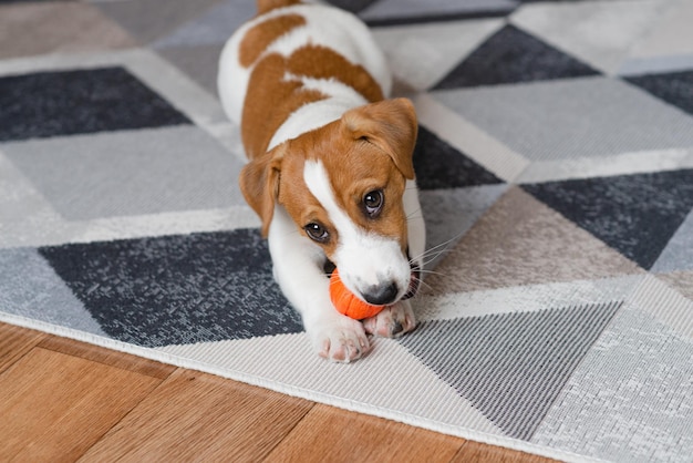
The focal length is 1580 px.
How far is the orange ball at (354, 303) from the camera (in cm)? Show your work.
Edge pixels: (330, 276), (378, 314)
True size ~ 4.6 cm
Apparent size = sqrt((378 - 330)**2 + (314 - 276)**2) = 61 px
Distance from the camera = focal length * true size / apparent size = 1580 * 4.6 / 61 = 119.1 cm
